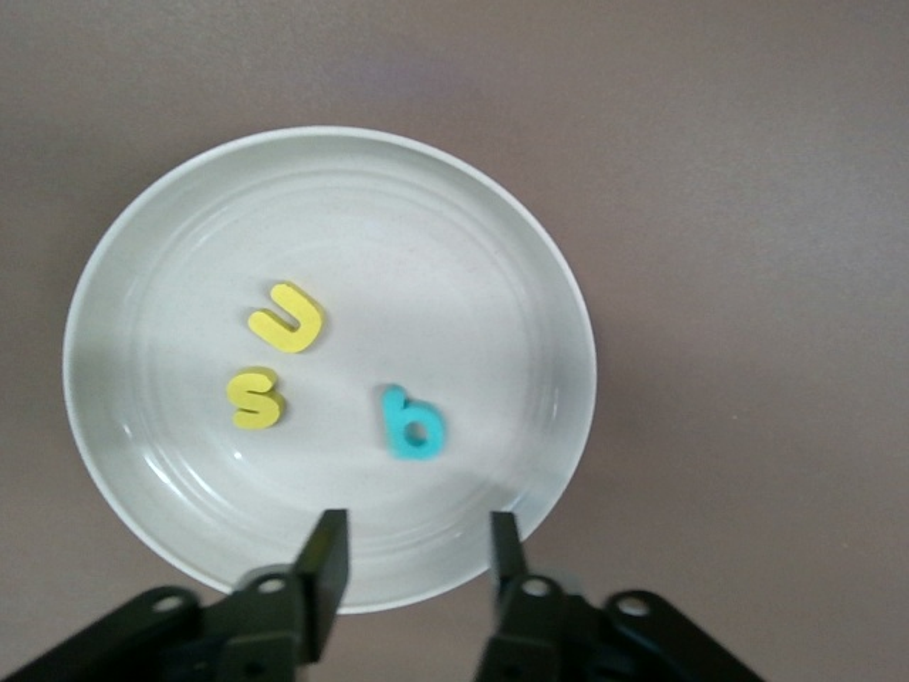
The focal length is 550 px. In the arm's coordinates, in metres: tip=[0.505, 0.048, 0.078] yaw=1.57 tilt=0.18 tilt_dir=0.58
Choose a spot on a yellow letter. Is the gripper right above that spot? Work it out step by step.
Yellow letter: at (250, 390)
Where the gripper would land: (413, 434)
Error right in the image: about -0.064 m
Error up in the image: about 0.025 m
Image right, in the arm's axes = (cos(yaw), sin(yaw)) = (cos(1.57), sin(1.57)) = (0.001, 1.000)
Image up, in the arm's axes = (-sin(yaw), cos(yaw)) = (-1.000, 0.001)
Move = error right * image right + error up * image up = -0.064 * (0.001, 1.000) + 0.025 * (-1.000, 0.001) = (-0.025, -0.064) m
New position = tip + move = (0.505, 0.048) + (-0.025, -0.064) = (0.480, -0.016) m
Length of the move = sqrt((-0.025)^2 + (-0.064)^2) = 0.069 m
Lined up (within 0.02 m)? 0.069 >= 0.02, so no
